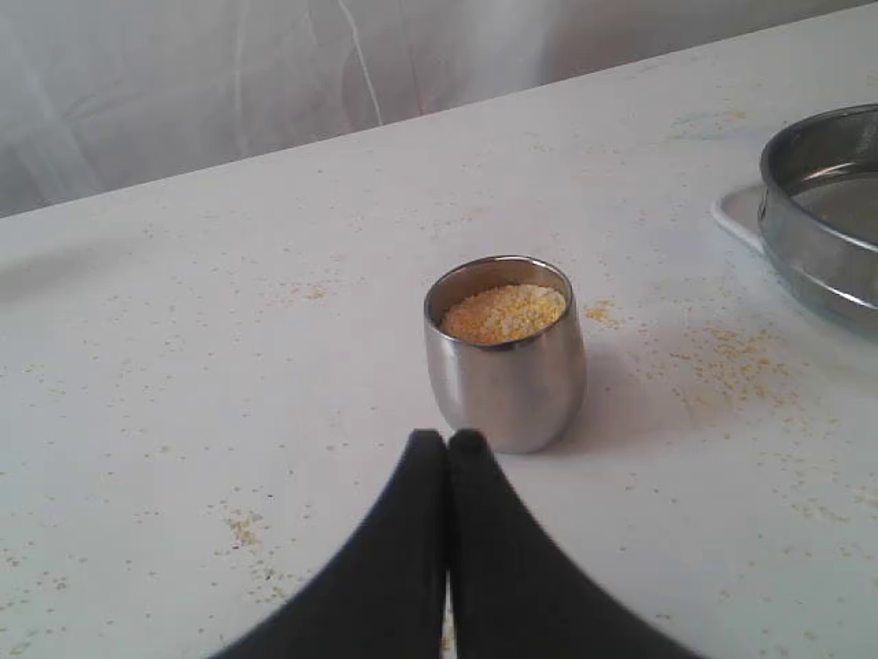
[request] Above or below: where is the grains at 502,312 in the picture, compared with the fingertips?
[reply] above
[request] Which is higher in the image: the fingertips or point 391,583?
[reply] the fingertips
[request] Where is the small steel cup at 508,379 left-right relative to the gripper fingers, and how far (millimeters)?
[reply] right by 27 mm
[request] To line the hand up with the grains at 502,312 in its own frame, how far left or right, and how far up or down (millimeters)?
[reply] right by 28 mm, then down by 40 mm
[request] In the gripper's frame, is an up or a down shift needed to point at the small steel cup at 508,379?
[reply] down
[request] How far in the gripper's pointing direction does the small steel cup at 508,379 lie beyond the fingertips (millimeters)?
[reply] about 146 mm
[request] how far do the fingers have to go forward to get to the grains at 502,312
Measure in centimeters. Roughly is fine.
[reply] about 18 cm
